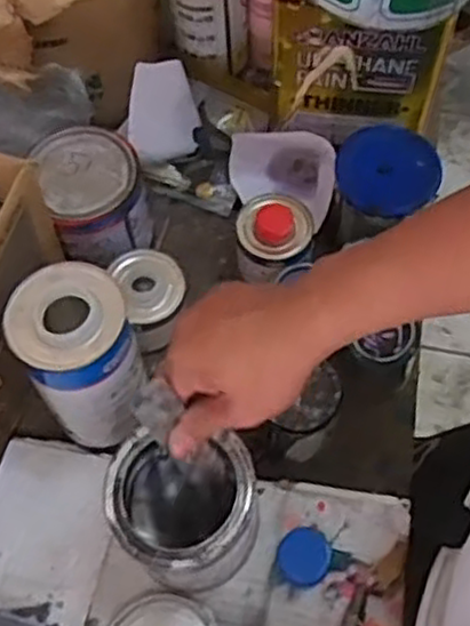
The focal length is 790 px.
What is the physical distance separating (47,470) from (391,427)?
0.304 metres

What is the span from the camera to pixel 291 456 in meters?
0.708

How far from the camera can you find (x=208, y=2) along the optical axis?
2.572 ft

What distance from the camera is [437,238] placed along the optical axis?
43.8cm

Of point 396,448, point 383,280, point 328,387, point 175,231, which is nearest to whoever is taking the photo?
point 383,280

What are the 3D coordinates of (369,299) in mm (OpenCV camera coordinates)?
(78, -8, 455)

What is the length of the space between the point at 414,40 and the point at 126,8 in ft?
0.935

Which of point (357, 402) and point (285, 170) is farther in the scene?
point (285, 170)

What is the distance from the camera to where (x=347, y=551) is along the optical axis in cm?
69.0

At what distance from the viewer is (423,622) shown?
550mm

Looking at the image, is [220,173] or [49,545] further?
[220,173]

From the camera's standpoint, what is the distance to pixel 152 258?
2.418 feet

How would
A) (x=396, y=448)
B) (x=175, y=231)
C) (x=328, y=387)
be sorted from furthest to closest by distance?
(x=175, y=231)
(x=396, y=448)
(x=328, y=387)

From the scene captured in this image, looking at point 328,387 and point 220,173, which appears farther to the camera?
point 220,173

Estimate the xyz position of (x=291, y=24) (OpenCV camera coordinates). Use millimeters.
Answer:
(49, -256, 676)

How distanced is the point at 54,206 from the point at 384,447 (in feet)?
1.201

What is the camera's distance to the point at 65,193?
0.705 meters

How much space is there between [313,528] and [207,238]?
0.306m

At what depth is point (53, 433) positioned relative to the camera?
750 millimetres

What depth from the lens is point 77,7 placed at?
0.714m

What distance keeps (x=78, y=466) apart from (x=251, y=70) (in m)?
0.486

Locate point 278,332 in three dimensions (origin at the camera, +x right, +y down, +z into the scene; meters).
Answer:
(0.026, 0.010, 0.467)

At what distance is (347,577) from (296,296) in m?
0.318
